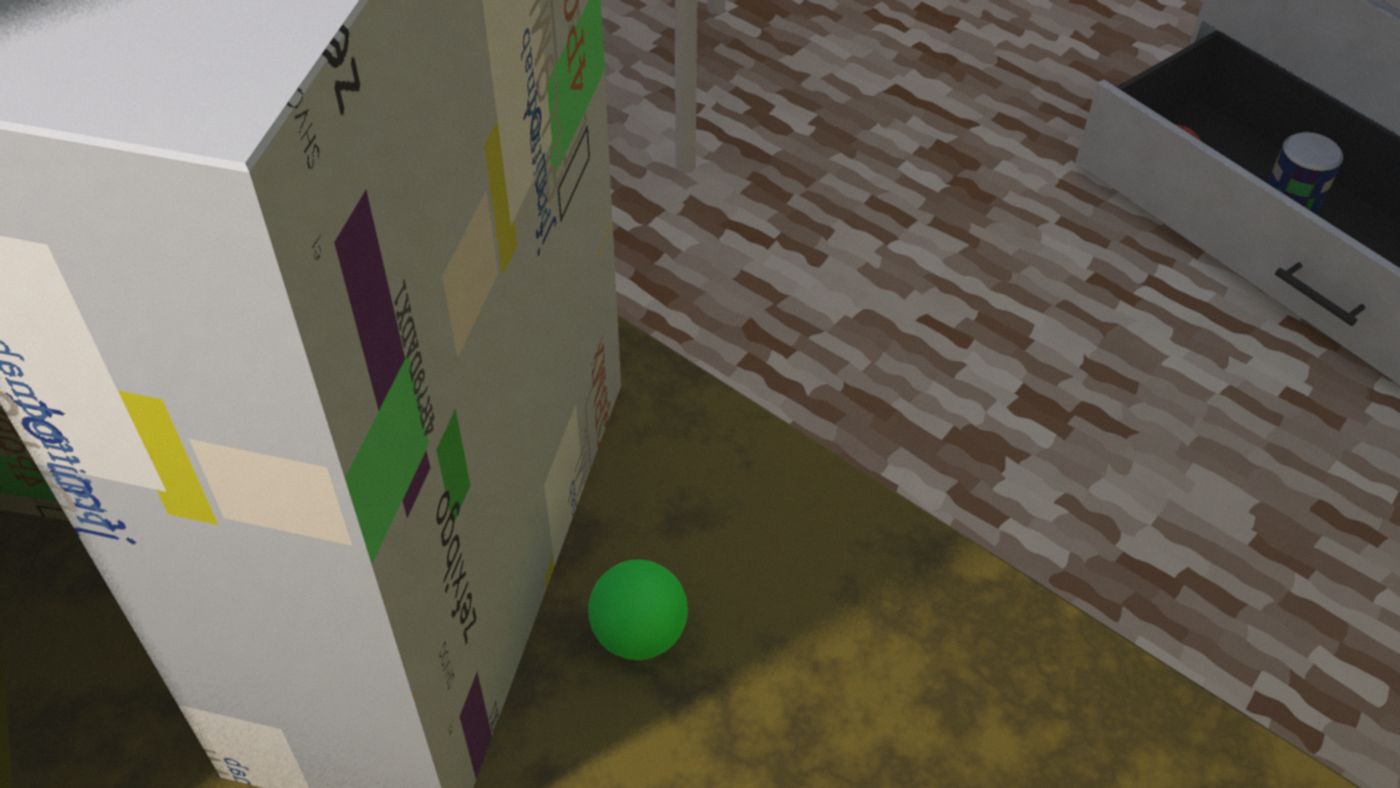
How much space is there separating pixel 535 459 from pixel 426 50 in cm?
14.6

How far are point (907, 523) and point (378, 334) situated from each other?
22.0 centimetres

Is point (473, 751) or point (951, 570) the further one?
point (951, 570)

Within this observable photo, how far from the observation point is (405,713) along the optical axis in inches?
11.95

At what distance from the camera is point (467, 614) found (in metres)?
0.325

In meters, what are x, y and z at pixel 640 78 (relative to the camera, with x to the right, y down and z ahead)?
(-0.088, -0.468, 2.038)

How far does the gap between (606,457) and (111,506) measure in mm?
189

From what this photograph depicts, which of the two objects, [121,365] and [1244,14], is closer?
[121,365]

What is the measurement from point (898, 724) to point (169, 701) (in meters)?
0.200

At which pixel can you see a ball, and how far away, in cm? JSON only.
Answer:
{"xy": [637, 609], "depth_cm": 36.8}

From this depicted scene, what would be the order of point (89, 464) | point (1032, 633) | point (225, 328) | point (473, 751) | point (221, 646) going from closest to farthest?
point (225, 328)
point (89, 464)
point (221, 646)
point (473, 751)
point (1032, 633)

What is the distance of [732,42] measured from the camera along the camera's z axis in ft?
6.885

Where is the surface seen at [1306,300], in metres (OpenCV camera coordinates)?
(0.751, -0.116, 1.702)

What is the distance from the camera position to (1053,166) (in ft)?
6.294

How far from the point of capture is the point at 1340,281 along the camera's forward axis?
1.648m

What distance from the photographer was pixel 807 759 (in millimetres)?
368

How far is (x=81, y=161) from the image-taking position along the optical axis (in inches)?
7.51

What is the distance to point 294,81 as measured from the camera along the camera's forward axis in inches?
7.71
